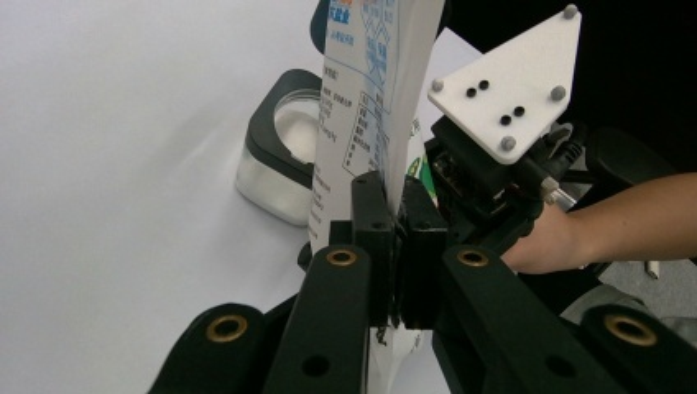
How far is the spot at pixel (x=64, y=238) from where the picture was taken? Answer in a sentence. From where the picture was taken, the spot at pixel (x=64, y=238) is about 0.221 meters away.
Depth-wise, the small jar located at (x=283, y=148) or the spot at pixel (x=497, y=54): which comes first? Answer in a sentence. Of the small jar located at (x=283, y=148) and the spot at pixel (x=497, y=54), the camera is closer to the spot at pixel (x=497, y=54).
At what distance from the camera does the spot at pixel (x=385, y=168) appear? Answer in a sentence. The depth of the spot at pixel (x=385, y=168) is 0.107 meters.
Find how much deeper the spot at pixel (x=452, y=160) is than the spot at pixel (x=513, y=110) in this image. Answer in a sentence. The spot at pixel (x=452, y=160) is farther from the camera than the spot at pixel (x=513, y=110) by 0.046 meters.
